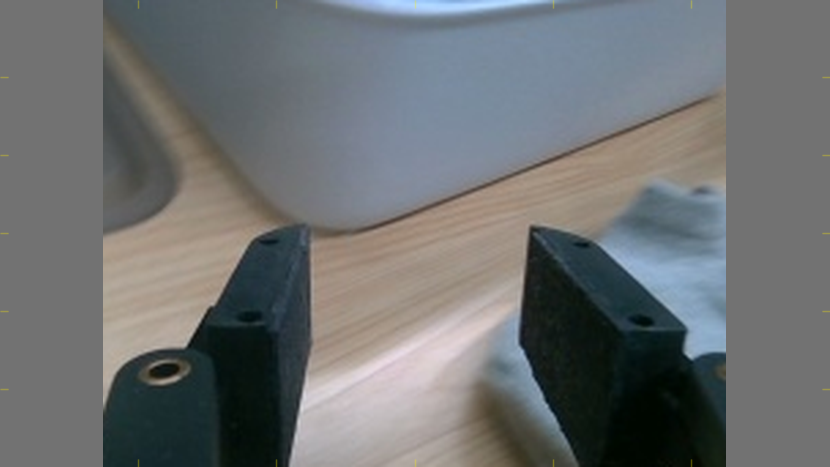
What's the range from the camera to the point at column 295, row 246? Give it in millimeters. 96 mm
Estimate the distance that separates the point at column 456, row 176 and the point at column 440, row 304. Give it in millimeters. 48 mm
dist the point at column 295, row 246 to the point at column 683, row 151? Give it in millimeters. 244 mm
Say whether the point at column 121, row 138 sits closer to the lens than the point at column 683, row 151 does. Yes
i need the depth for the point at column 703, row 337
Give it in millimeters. 178 mm
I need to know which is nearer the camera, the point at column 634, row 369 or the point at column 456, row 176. The point at column 634, row 369
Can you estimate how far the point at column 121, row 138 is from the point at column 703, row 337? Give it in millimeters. 190 mm
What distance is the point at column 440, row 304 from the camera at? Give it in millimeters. 176 mm
